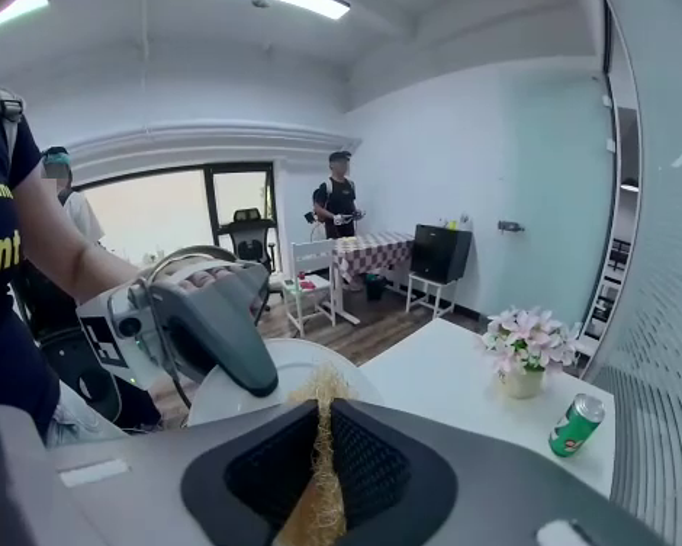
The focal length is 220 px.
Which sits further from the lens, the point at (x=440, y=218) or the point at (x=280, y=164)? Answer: the point at (x=280, y=164)
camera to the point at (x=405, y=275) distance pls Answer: about 2.73 m
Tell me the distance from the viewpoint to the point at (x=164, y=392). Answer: about 1.19 m
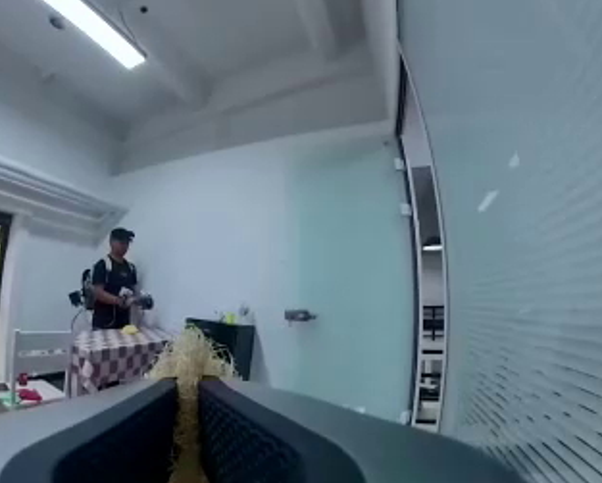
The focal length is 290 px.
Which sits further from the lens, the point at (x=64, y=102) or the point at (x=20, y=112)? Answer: the point at (x=64, y=102)
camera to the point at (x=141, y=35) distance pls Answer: about 1.95 m
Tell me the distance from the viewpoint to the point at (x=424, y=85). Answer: about 1.17 m
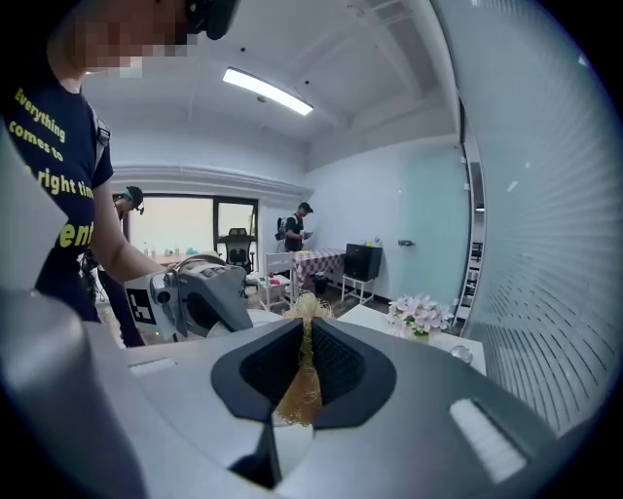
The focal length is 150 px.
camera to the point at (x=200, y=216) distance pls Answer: about 2.40 m
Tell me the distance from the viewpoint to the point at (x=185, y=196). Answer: about 2.16 m
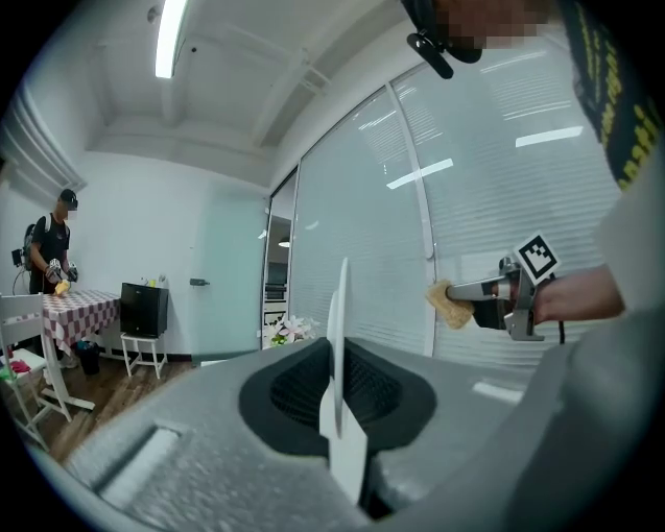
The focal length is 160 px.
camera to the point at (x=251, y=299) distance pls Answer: about 1.96 m
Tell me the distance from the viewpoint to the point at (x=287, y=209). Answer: about 2.43 m
